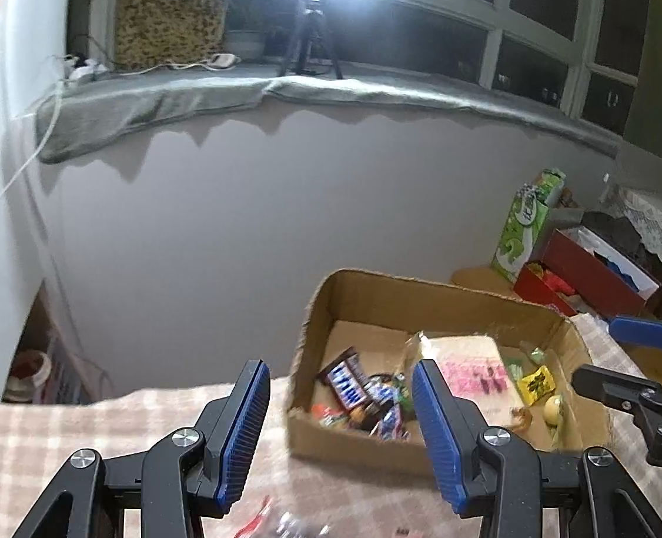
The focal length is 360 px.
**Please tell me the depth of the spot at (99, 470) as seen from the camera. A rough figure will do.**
Depth: 61 millimeters.

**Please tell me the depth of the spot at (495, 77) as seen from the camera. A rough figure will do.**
Depth: 1429 millimeters.

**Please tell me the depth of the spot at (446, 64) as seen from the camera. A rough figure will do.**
Depth: 1344 millimeters.

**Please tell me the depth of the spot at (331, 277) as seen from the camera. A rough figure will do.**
Depth: 333 millimeters.

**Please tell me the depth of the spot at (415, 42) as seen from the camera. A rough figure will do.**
Depth: 1249 millimeters.

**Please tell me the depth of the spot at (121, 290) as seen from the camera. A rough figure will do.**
Depth: 632 millimeters.

